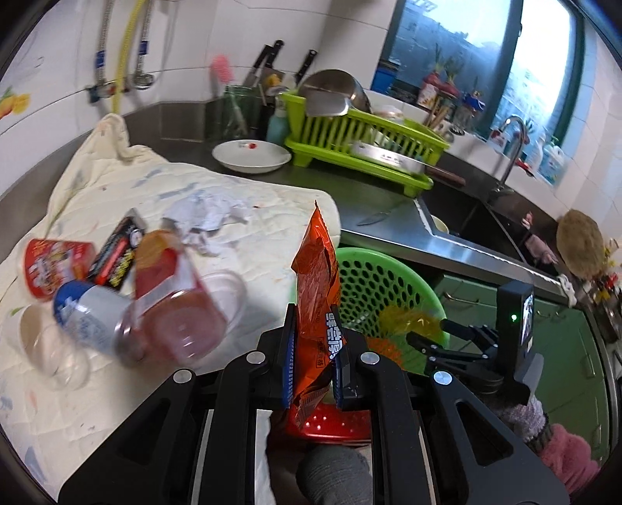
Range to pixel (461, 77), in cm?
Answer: It's 60.1 centimeters away.
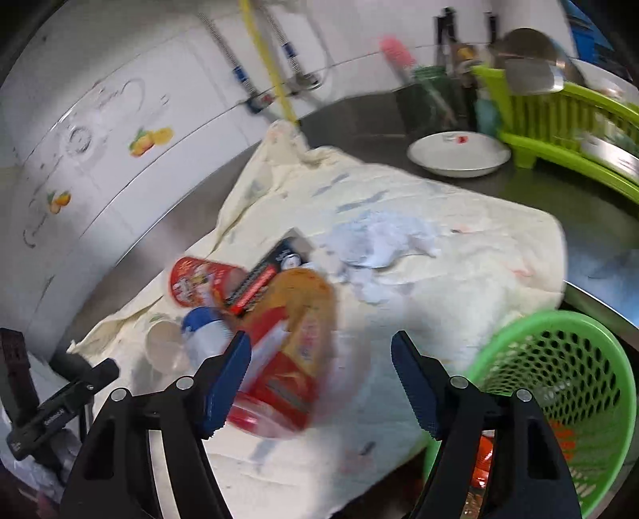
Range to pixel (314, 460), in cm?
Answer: It's 15.8 centimeters away.
